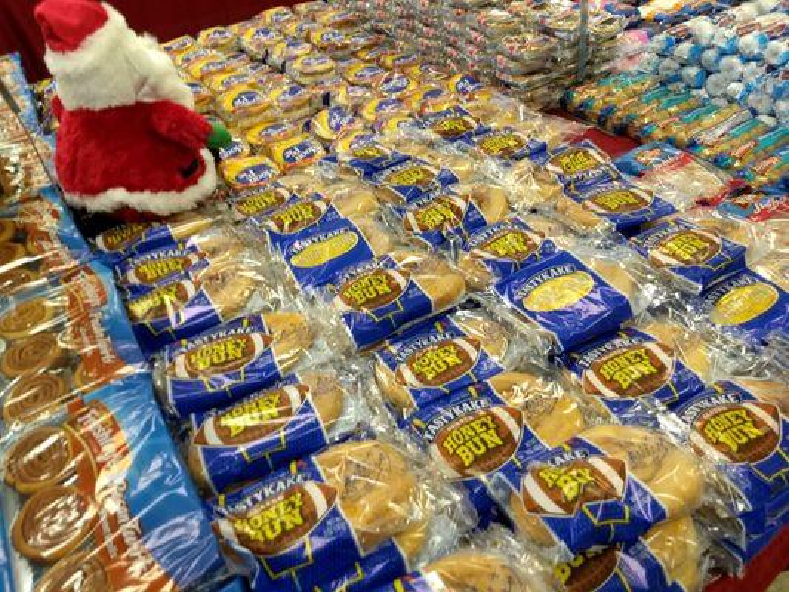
the brown pastry crust at pixel (54, 523) camera distance (meters) = 0.626
depth reading for the clear plastic wrapper at pixel (598, 489) (meters) = 0.638
depth reading for the plush toy's red coat at pixel (131, 148) (meters) = 0.963
depth reading for point (163, 268) (meters) = 0.890
point (706, 350) range from camera (meters) = 0.774
